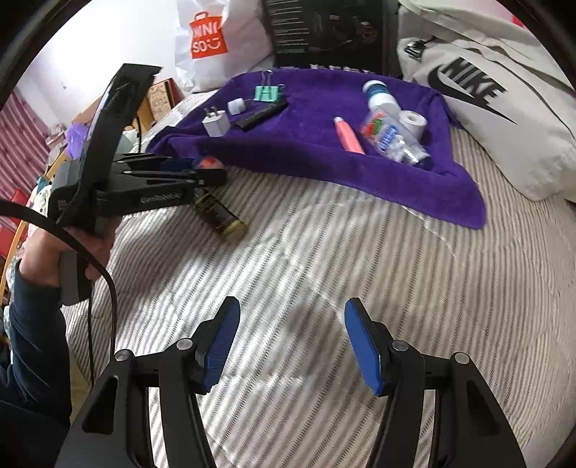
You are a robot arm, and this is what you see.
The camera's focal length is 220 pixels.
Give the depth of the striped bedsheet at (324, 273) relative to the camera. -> 6.3 inches
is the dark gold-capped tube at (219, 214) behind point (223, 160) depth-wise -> no
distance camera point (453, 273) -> 5.5 inches
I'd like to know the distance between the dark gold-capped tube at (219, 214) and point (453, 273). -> 8.1 inches
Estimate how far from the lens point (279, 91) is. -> 10.8 inches
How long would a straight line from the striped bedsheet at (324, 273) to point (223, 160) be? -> 6.6 inches
